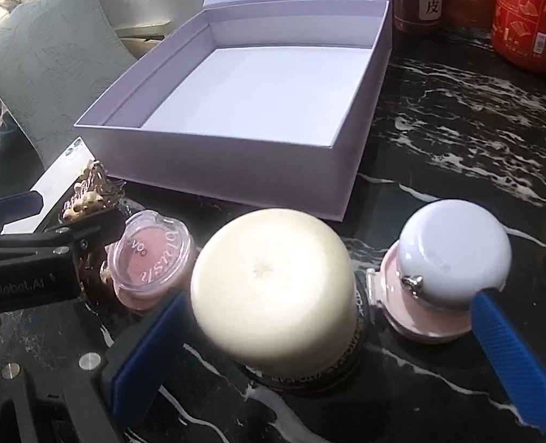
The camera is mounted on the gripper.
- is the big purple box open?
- yes, it's open
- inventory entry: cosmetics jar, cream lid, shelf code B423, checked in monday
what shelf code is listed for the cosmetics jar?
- the shelf code listed is B423.
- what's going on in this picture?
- a robot gripper is reaching over a few small cosmetic-looking containers on a dark marbled surface, with an open box behind them.
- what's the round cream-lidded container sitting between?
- it's between a small pink-topped container on the left and a lilac-domed one on the right.
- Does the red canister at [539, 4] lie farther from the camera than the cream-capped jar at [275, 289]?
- Yes.
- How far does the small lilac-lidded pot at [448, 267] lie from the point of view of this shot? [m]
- 0.11 meters.
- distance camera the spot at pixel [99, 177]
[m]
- 0.22 meters.
